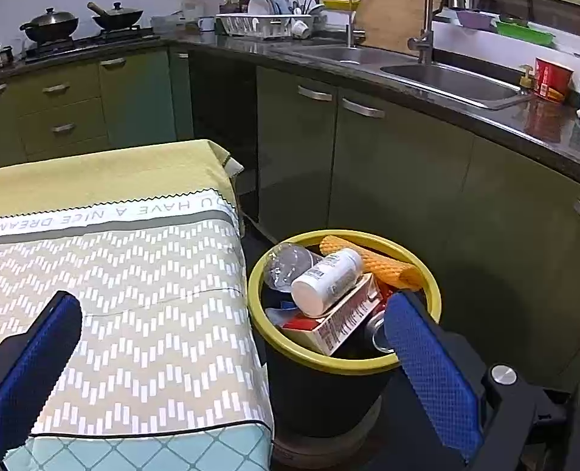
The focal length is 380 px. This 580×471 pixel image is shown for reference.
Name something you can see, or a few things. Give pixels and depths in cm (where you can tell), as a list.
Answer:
- carton (345, 318): 39.5 cm
- orange mesh sleeve (384, 264)
- white supplement bottle (325, 272): 39.7 cm
- sink (450, 78): 92.8 cm
- clear plastic bottle (284, 262)

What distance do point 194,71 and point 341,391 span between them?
1592 mm

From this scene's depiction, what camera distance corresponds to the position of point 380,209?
0.962 meters

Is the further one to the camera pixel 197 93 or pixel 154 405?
pixel 197 93

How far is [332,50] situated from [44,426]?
4.418 ft

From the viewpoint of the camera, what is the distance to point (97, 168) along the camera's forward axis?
544mm

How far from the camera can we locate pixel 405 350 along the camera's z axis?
0.345 ft

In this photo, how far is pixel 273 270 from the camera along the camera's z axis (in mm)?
452

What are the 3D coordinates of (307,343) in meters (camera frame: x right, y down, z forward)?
(0.020, 0.111, 0.376)

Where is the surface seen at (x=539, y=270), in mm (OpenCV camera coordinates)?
(502, 82, 626)

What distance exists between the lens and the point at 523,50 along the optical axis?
926 mm

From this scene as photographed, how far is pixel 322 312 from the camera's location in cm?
38.5

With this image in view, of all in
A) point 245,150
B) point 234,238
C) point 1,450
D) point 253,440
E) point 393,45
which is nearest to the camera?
point 1,450

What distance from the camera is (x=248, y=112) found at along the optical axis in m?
1.338

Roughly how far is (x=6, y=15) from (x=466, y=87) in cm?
237.3

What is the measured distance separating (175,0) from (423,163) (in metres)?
2.187

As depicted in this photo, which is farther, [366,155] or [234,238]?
[366,155]

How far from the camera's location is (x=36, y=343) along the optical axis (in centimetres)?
7.6
